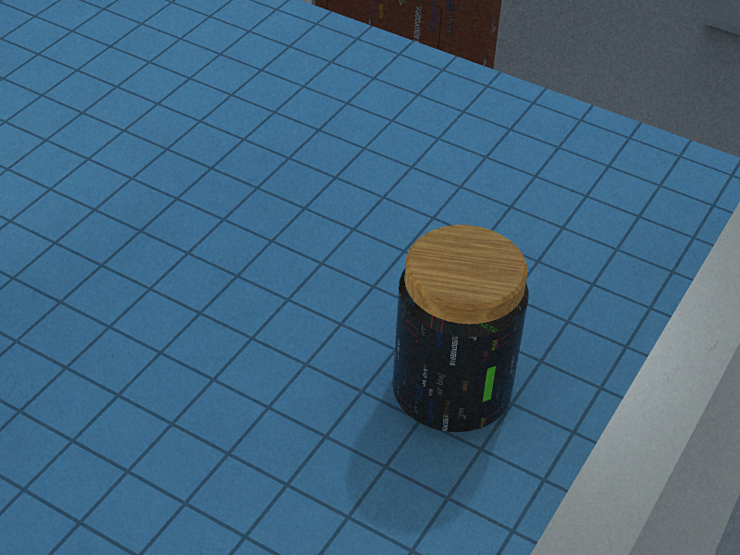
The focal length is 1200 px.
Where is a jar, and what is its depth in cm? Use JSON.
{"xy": [459, 327], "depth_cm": 63.8}
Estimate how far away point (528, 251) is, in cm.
81.6
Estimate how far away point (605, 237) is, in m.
0.828
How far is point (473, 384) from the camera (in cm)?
66.6
